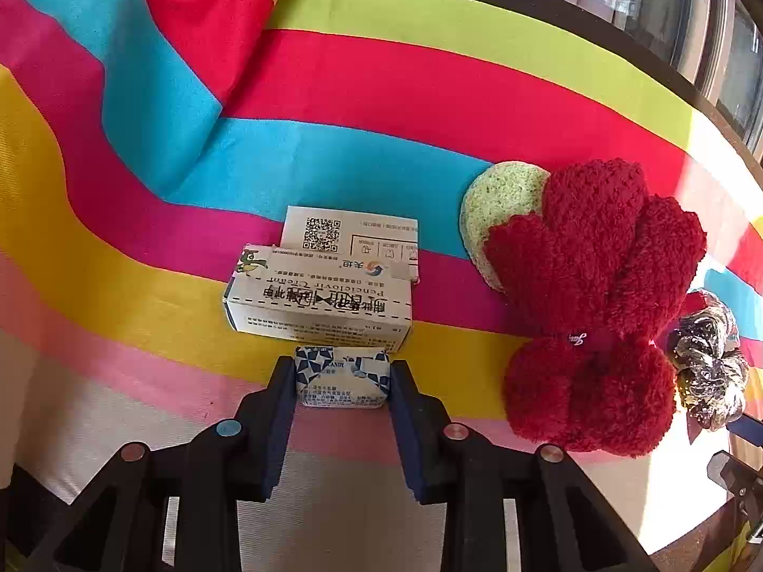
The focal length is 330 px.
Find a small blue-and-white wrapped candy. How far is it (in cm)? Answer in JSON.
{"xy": [342, 377], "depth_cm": 11.3}
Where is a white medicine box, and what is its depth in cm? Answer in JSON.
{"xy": [320, 302], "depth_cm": 12.1}
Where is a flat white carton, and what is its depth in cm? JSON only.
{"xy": [352, 236], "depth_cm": 14.7}
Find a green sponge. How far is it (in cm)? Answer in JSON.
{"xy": [498, 199], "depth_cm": 15.3}
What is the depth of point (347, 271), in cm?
13.1
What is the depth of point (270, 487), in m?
0.07
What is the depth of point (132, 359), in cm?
11.9
